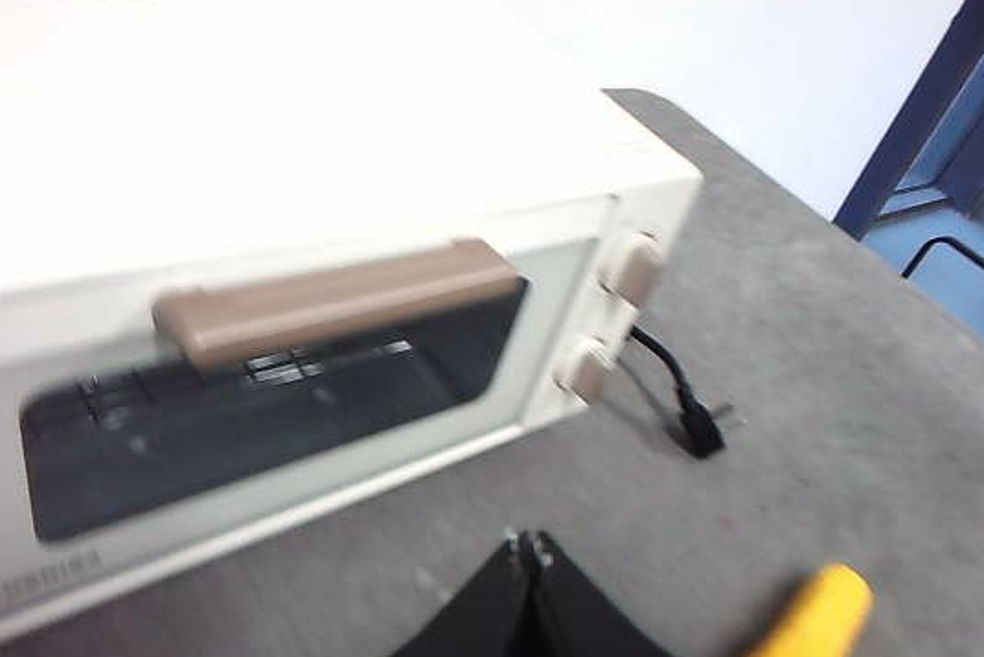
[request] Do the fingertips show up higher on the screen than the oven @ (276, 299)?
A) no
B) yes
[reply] A
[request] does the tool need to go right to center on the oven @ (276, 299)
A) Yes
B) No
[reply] B
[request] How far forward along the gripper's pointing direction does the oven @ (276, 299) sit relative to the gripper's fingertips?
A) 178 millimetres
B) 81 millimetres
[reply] A
